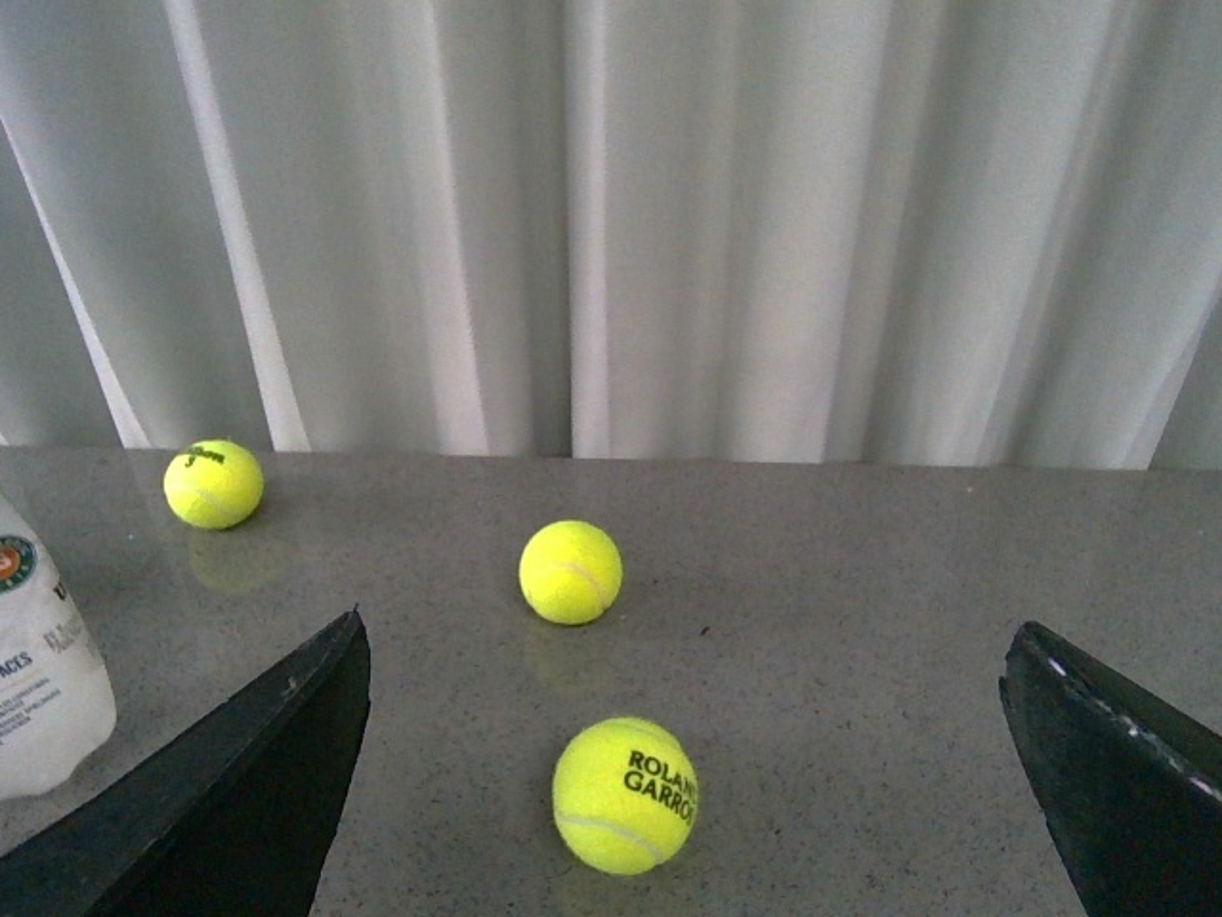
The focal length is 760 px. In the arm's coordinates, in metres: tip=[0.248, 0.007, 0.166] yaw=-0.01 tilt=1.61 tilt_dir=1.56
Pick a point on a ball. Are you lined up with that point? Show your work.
Ball: pixel (625, 793)
Where the gripper would land if lowered vertically: below the picture
Offset right in the picture ≈ -0.007 m
Offset up in the picture ≈ 0.149 m
Picture right, in the arm's axes = (cos(yaw), sin(yaw)) = (cos(-0.01), sin(-0.01)) = (1.000, -0.010)
Picture up, in the arm's axes = (-sin(yaw), cos(yaw)) = (0.010, 1.000)
Move = offset right * picture right + offset up * picture up = -0.007 * (1.000, -0.010) + 0.149 * (0.010, 1.000) = (-0.006, 0.149) m
Target = tip + move = (0.248, 0.007) + (-0.006, 0.149) = (0.242, 0.156) m
Distance to move = sqrt((-0.006)^2 + 0.149^2) = 0.149 m
Lined up (within 0.02 m)? 0.149 >= 0.02, so no
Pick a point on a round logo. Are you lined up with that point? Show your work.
Round logo: pixel (20, 558)
Where the gripper would land if lowered vertically: below the picture
Offset right in the picture ≈ -0.264 m
Offset up in the picture ≈ 0.188 m
Picture right, in the arm's axes = (cos(yaw), sin(yaw)) = (cos(-0.01), sin(-0.01)) = (1.000, -0.010)
Picture up, in the arm's axes = (-sin(yaw), cos(yaw)) = (0.010, 1.000)
Move = offset right * picture right + offset up * picture up = -0.264 * (1.000, -0.010) + 0.188 * (0.010, 1.000) = (-0.262, 0.191) m
Target = tip + move = (0.248, 0.007) + (-0.262, 0.191) = (-0.014, 0.198) m
Distance to move = sqrt((-0.262)^2 + 0.191^2) = 0.324 m
Lined up (within 0.02 m)? 0.324 >= 0.02, so no
